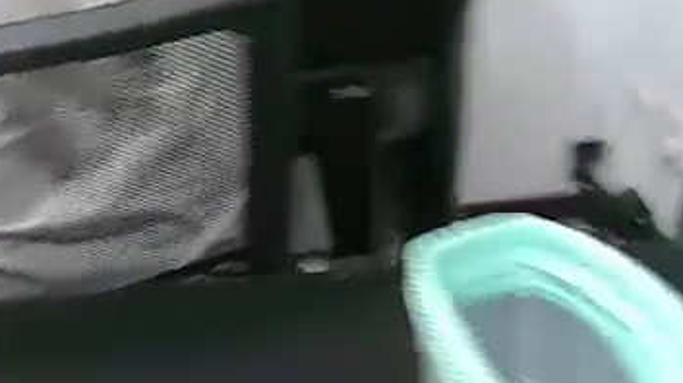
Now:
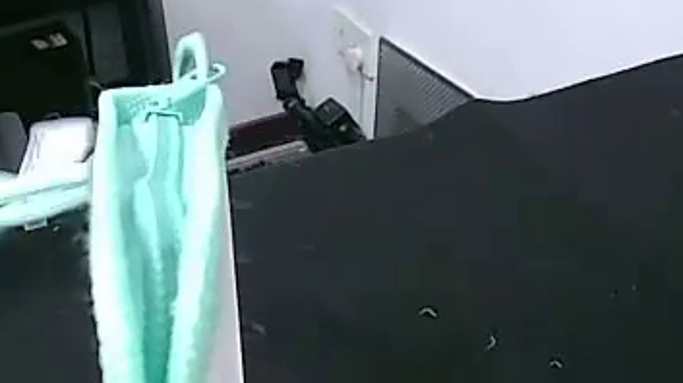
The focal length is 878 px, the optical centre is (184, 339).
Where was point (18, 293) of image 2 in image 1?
[308, 325]
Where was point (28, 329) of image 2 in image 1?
[312, 359]
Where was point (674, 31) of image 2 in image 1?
out of view
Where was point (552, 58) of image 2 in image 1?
out of view
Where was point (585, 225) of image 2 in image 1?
out of view
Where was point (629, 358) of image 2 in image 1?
out of view
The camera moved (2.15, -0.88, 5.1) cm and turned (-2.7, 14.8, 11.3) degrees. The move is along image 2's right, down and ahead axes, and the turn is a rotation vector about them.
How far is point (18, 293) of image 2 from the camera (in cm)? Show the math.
Same point in image 1: (308, 325)
Lens distortion: small
Without the rotation = (308, 325) rotated by (2.7, -14.8, -11.3) degrees = (72, 282)
Disparity in x = 72 - 18 = 54 px
Pixels from centre = 72 - 184 = -112 px
Depth = (focal length * move right - pixels from centre * move ahead) / disparity = (878 * 2.15 - (-112) * 5.1) / 54 = (1887.7 - (-571.2)) / 54 = 2458.9 / 54 = 45.5 cm
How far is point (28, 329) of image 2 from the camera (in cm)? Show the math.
Same point in image 1: (312, 359)
Lens distortion: small
Without the rotation = (312, 359) rotated by (2.7, -14.8, -11.3) degrees = (83, 315)
Disparity in x = 83 - 28 = 55 px
Pixels from centre = 83 - 184 = -101 px
Depth = (focal length * move right - pixels from centre * move ahead) / disparity = (878 * 2.15 - (-101) * 5.1) / 55 = (1887.7 - (-515.1)) / 55 = 2402.8 / 55 = 43.7 cm
